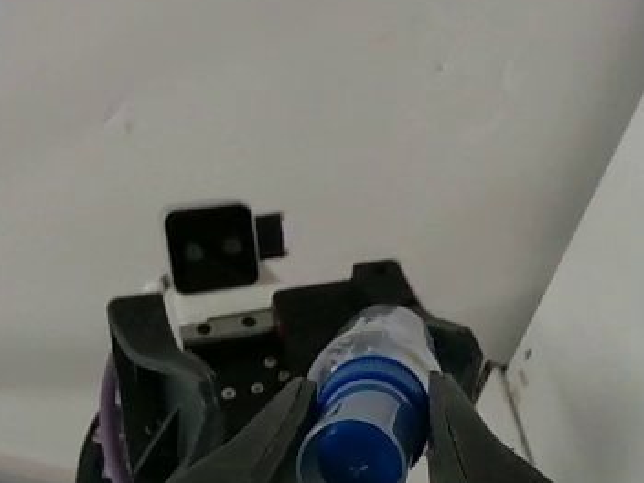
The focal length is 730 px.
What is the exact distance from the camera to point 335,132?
27.36 inches

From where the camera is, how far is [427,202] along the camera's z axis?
2.353 feet

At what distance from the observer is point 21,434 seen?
83.8 cm

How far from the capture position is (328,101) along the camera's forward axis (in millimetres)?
684

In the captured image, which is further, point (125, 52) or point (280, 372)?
point (125, 52)

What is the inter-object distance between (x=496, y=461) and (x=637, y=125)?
1.956 ft

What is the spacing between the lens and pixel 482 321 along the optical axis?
76.4 cm

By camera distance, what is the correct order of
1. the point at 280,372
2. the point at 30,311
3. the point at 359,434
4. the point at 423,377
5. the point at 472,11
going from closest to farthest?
the point at 359,434 < the point at 423,377 < the point at 280,372 < the point at 472,11 < the point at 30,311

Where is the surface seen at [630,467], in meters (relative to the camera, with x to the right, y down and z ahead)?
(0.212, 0.155, 0.468)

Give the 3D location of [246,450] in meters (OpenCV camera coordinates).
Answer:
(-0.011, 0.029, 0.101)

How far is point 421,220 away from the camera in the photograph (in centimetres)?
72.4

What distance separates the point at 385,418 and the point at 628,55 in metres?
0.634

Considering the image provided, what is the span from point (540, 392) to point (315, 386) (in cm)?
56.1

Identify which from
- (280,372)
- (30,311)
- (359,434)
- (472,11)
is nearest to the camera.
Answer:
(359,434)

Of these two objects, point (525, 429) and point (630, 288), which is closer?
point (630, 288)

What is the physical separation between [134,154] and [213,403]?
53.7 centimetres

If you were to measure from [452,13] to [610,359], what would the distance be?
13.06 inches

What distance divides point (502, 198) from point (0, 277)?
0.510 meters

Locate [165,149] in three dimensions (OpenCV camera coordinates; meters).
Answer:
(-0.145, -0.085, 0.706)

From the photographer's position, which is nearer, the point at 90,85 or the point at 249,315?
the point at 249,315

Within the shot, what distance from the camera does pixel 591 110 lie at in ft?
2.215

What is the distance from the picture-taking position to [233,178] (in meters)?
0.715

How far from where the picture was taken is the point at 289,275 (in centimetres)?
75.3
